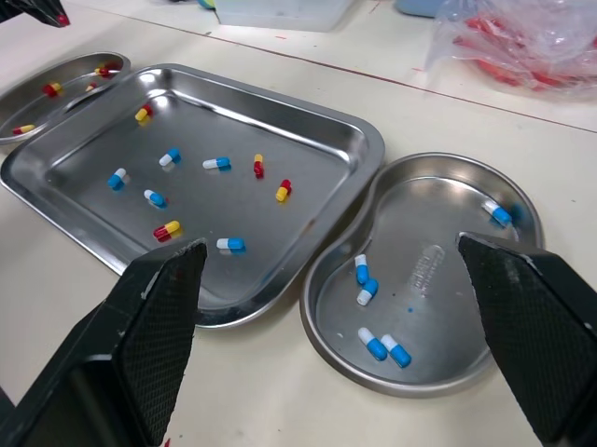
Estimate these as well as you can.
Operator: Find the depth of point 359,186.
Robot: Around 10.2 inches
Operator: Compared with point 339,62, is point 335,243 closer to the camera?
Robot: Yes
Operator: Guess how far point 489,26 is from the lens.
Robot: Around 13.3 inches
